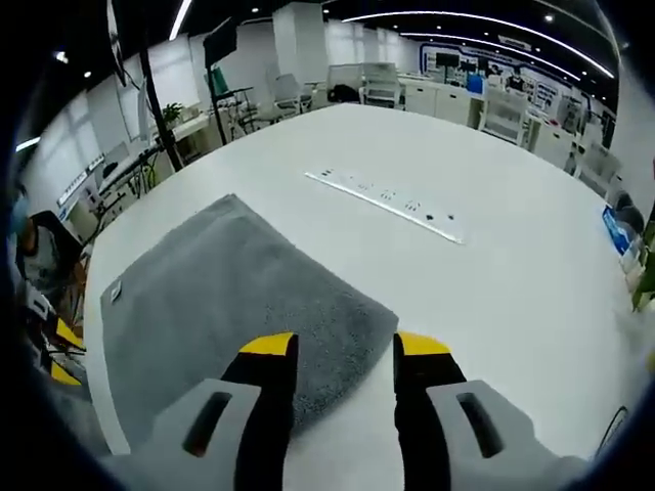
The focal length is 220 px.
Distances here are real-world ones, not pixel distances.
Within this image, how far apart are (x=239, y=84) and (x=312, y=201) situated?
454.7cm

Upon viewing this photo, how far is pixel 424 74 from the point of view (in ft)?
13.281

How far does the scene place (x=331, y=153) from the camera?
0.454 metres

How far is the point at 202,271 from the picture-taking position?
250 millimetres

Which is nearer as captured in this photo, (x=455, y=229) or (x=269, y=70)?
(x=455, y=229)

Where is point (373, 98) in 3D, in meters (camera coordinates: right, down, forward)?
(0.432, -1.765, 2.261)

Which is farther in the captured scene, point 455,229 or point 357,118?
point 357,118

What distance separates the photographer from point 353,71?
2.055 meters

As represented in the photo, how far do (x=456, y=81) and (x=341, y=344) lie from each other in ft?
18.255

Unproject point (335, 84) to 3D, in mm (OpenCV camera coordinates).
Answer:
(-40, -1943, 2192)

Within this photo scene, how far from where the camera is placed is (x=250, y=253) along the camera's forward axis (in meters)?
0.266

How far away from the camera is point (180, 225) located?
33.2cm

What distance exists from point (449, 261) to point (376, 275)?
0.091m

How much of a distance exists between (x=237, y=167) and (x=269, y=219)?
26.2 centimetres

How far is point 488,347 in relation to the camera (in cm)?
15.2

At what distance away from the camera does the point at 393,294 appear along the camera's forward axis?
0.209 m

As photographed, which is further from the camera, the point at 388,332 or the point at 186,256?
the point at 186,256

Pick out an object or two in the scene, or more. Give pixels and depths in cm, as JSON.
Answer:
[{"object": "long white power strip", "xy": [394, 202], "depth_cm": 31.3}, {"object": "towel", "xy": [225, 307], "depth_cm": 21.1}]
